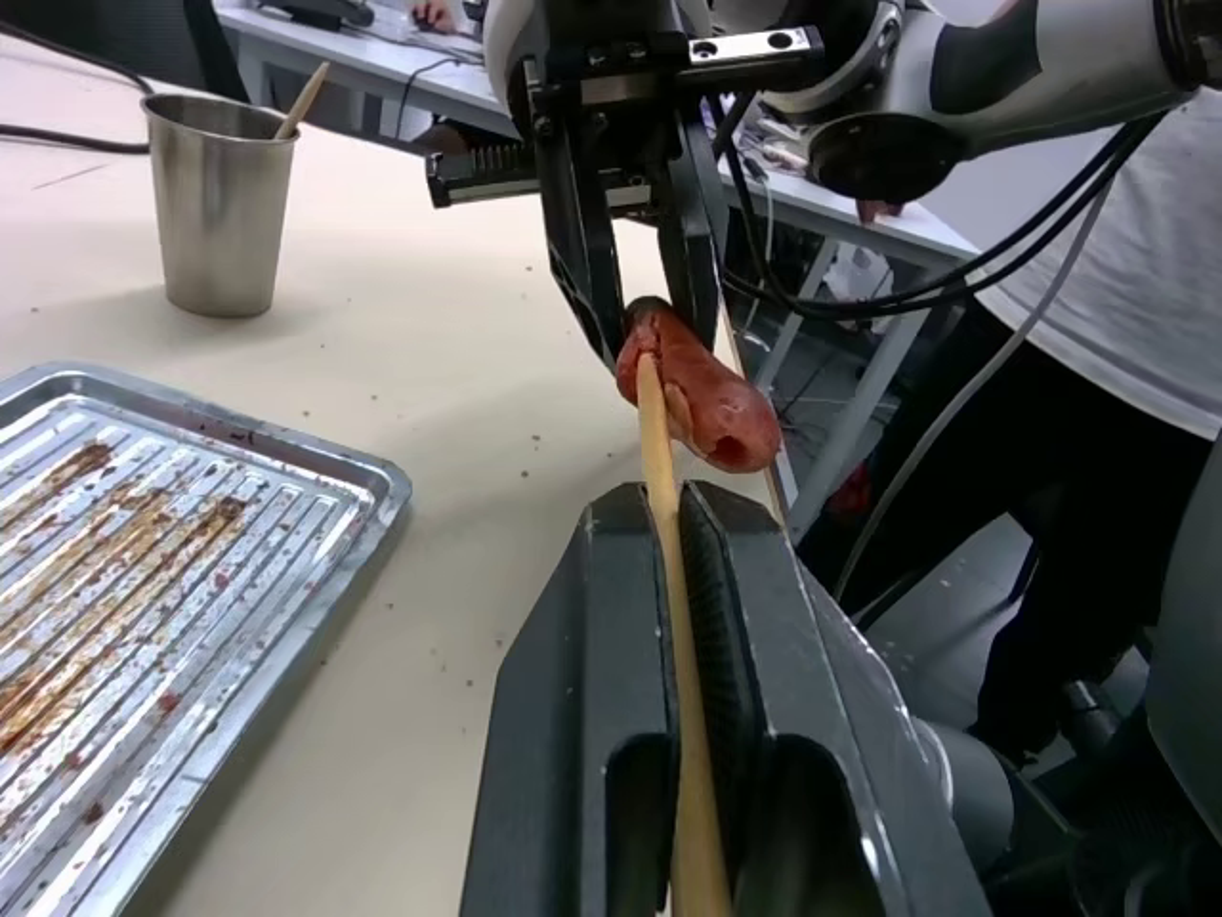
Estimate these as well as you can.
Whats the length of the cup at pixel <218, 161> 0.097 m.
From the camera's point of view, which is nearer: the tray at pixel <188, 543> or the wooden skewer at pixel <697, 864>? The wooden skewer.
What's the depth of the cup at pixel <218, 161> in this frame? 0.315 m.
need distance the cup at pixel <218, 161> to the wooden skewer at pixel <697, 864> 0.342 m.
